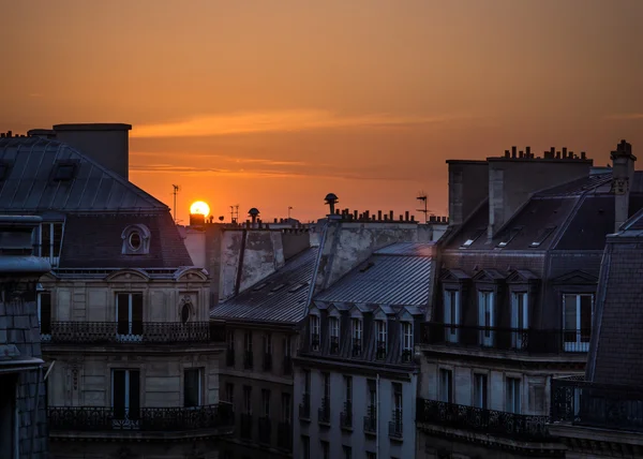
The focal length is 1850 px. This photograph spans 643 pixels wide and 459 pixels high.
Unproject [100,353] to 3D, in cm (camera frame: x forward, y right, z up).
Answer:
(6112, -732, -410)

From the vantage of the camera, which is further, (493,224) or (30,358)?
(493,224)

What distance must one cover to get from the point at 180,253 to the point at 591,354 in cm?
2582

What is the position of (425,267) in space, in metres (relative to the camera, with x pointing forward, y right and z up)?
(68.19, 3.86, -1.40)

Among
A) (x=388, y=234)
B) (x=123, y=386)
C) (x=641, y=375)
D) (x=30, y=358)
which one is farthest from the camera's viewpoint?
(x=388, y=234)

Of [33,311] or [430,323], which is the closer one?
[33,311]

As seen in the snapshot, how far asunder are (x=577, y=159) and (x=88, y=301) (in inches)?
676

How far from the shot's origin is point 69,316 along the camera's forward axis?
202 feet

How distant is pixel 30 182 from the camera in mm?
64875

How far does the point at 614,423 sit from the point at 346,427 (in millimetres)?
30283

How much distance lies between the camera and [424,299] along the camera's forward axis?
64.0 m

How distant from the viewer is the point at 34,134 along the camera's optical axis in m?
70.6

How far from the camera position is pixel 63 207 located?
63.4 m

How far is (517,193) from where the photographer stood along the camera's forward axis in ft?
205

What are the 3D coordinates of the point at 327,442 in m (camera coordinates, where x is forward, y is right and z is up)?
(68.38, 0.22, -7.87)

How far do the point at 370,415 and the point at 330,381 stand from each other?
339cm

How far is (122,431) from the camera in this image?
60.2 metres

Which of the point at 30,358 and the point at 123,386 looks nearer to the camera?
the point at 30,358

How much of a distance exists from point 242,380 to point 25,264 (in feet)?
151

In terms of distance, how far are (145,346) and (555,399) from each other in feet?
80.2

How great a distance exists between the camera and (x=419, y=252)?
2773 inches

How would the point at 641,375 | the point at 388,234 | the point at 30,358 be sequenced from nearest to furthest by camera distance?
the point at 30,358 < the point at 641,375 < the point at 388,234

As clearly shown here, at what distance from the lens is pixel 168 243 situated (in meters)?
62.6
